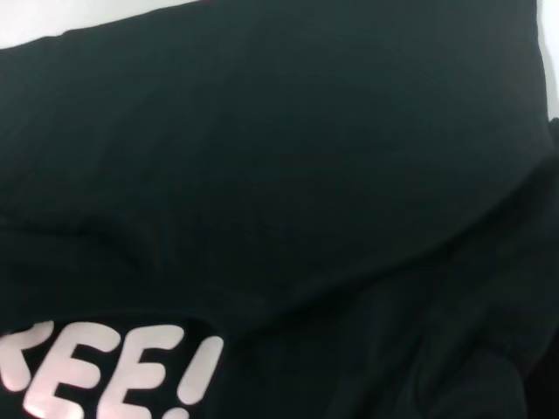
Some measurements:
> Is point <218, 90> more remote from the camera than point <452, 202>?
yes
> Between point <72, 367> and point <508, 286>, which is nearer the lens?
point <508, 286>
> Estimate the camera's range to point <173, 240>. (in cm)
31 cm
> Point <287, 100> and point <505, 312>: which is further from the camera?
point <287, 100>
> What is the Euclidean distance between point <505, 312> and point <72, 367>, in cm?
22 cm
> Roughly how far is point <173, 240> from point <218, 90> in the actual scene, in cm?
13 cm
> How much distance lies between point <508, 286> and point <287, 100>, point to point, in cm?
19 cm
